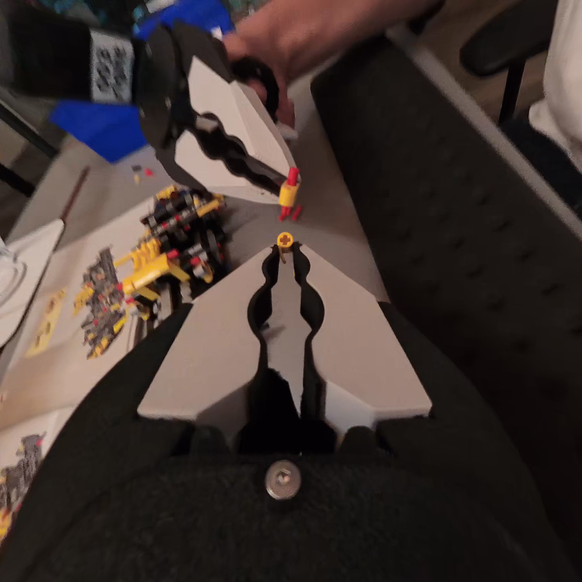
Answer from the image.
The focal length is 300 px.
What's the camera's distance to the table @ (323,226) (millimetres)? 258 mm from the camera.
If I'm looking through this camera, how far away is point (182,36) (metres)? About 0.170 m from the camera.
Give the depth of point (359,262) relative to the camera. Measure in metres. I'd say 0.227 m.
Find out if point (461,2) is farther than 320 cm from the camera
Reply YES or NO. NO
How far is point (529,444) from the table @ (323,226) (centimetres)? My estimate is 19.2 cm.
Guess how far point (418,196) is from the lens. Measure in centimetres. Looks like 20.4 cm.
